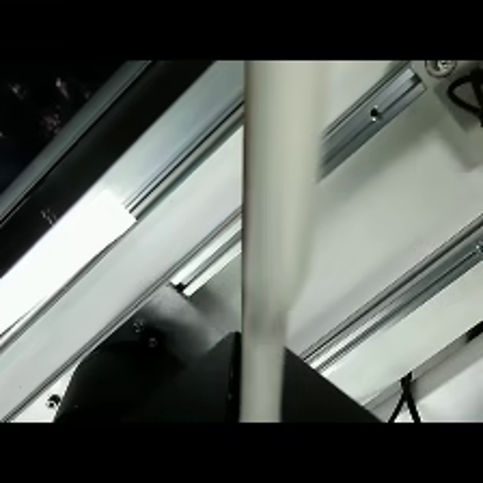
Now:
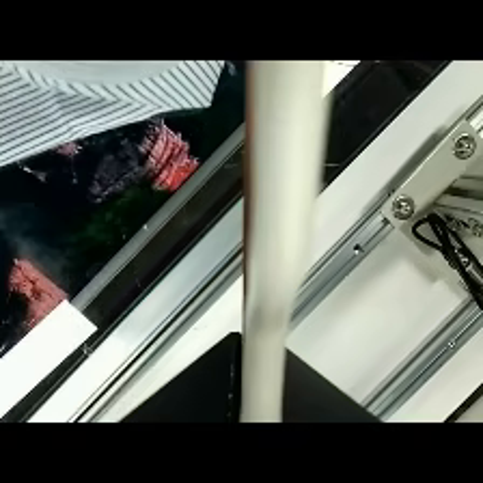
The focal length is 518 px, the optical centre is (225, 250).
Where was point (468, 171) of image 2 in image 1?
out of view
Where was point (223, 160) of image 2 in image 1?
out of view
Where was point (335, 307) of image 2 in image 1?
[340, 188]
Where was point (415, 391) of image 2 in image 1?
[428, 297]
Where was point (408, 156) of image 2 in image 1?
out of view
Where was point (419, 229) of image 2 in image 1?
[457, 90]
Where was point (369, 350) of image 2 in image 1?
[378, 245]
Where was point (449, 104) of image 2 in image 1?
out of view
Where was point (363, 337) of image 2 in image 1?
[372, 228]
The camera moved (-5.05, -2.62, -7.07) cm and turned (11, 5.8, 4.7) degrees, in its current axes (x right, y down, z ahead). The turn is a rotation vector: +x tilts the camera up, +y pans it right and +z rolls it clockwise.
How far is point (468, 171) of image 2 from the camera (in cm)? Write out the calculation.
Same point in image 1: out of view, so can't triangulate
Depth ≈ 40.5 cm
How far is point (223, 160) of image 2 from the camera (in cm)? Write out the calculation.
Same point in image 1: out of view, so can't triangulate
Depth ≈ 40.2 cm
